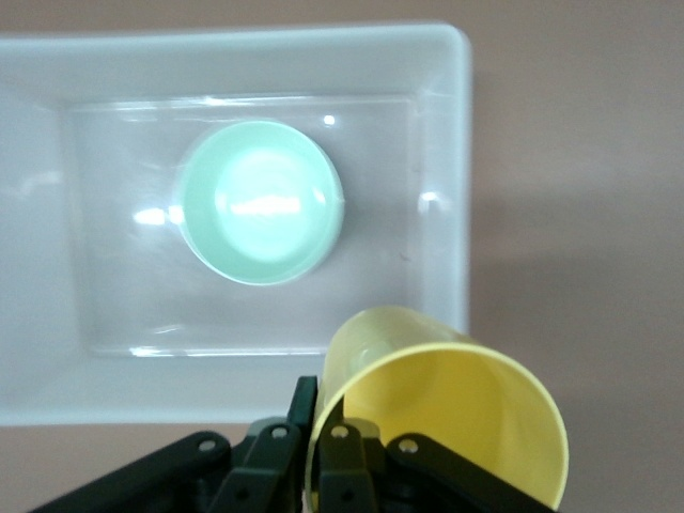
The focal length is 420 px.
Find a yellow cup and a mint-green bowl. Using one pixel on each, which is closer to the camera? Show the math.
Yellow cup: pixel (407, 374), depth ≈ 20.3 cm
Mint-green bowl: pixel (262, 200), depth ≈ 34.8 cm
Compare the depths: 20.3 < 34.8
Answer: yellow cup
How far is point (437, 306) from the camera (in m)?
0.311
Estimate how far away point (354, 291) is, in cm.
35.6
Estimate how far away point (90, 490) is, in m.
0.093
